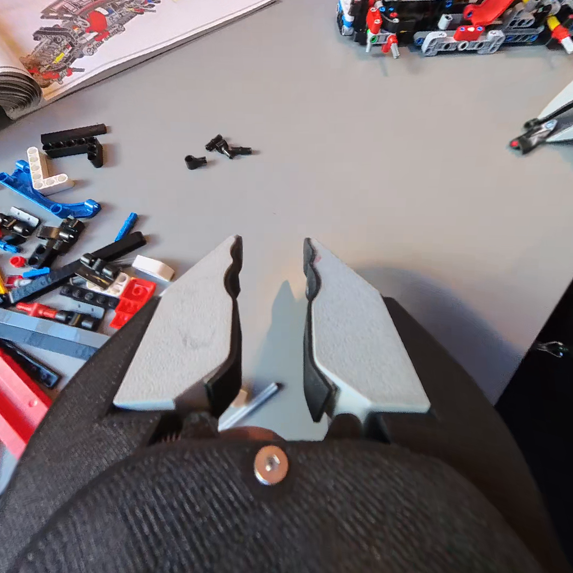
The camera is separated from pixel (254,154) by 8.6 inches.
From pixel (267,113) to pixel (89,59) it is 6.4 inches.
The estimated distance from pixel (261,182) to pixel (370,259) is 3.9 inches.
